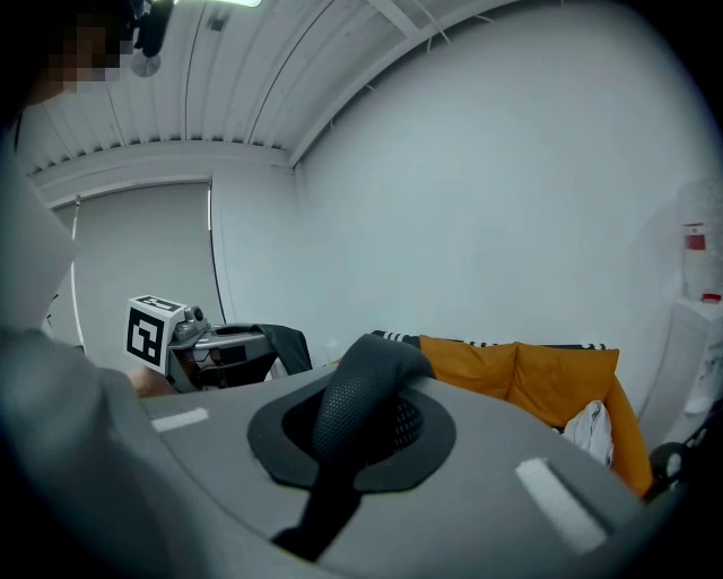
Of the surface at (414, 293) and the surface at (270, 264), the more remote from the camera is the surface at (270, 264).
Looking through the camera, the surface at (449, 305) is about 1.0 m away.
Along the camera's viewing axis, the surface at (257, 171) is 1.7 m out.
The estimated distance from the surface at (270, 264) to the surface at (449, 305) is 1.8 m.
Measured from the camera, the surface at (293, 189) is 2.0 m away.
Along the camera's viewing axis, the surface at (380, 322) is 1.5 m out.
